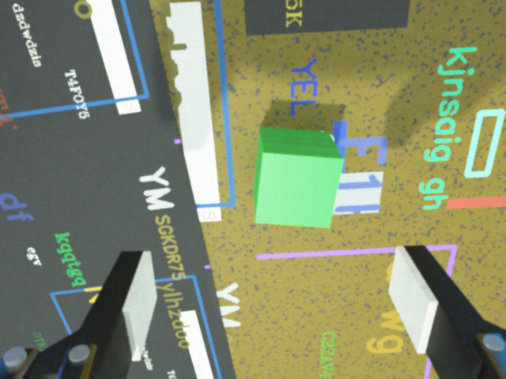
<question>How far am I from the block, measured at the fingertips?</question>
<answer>around 45 mm</answer>
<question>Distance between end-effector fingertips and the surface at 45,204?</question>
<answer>around 133 mm</answer>
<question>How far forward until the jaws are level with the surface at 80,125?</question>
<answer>around 71 mm</answer>
